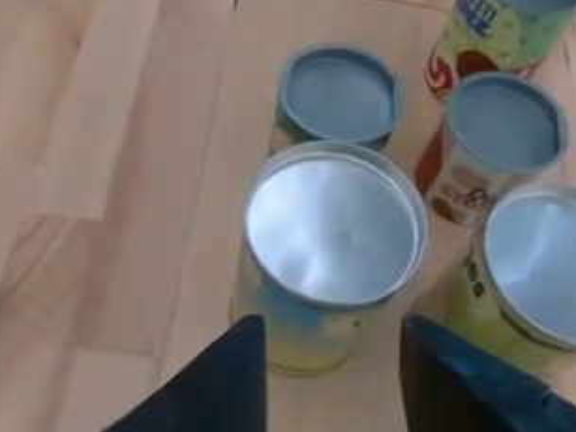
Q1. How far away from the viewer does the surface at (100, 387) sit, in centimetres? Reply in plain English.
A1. Looking through the camera, the surface at (100, 387) is about 32.0 centimeters away.

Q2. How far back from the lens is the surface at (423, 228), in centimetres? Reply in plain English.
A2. The range from the camera to the surface at (423, 228) is 22.8 centimeters.

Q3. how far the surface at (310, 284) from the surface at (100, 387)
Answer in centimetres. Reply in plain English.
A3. The 3D distance between the surface at (310, 284) and the surface at (100, 387) comes to 16.7 centimeters.

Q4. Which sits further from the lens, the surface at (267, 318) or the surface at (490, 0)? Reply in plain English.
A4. Between the surface at (490, 0) and the surface at (267, 318), the object deeper in the scene is the surface at (490, 0).

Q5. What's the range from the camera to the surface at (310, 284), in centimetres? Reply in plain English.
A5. The estimated depth of the surface at (310, 284) from the camera is 21.2 centimeters.

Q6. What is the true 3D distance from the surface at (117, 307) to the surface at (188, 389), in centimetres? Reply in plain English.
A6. As the crow flies, the surface at (117, 307) to the surface at (188, 389) is 28.5 centimeters.

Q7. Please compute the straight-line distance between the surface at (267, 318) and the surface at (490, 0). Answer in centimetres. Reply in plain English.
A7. The actual distance between the surface at (267, 318) and the surface at (490, 0) is close to 20.8 centimeters.

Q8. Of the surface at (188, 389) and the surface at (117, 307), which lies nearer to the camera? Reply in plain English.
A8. When the surface at (188, 389) and the surface at (117, 307) are compared by distance to the camera, the closer is the surface at (188, 389).

